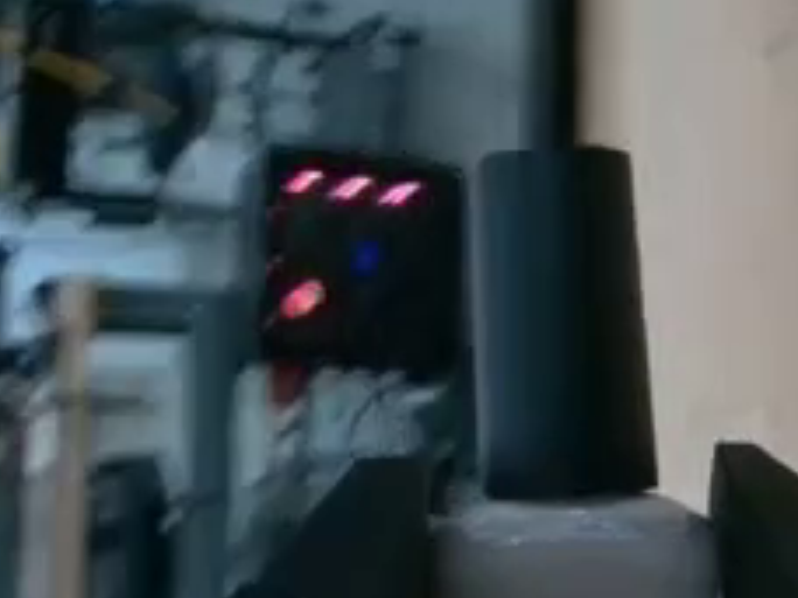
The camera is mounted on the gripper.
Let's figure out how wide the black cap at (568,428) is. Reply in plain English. It's about 14 millimetres across.
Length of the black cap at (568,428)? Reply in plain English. Estimated 30 millimetres.
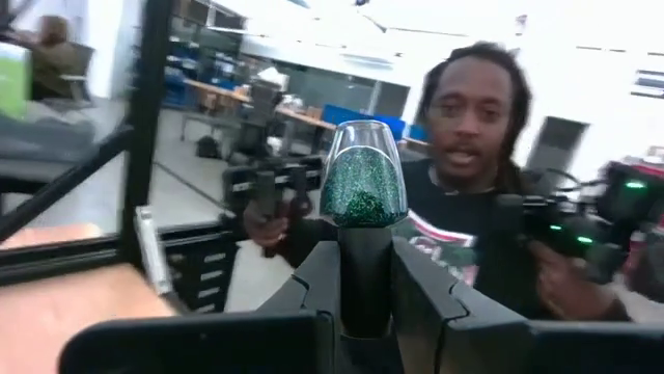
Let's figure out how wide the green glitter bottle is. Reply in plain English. It's about 23 millimetres across.
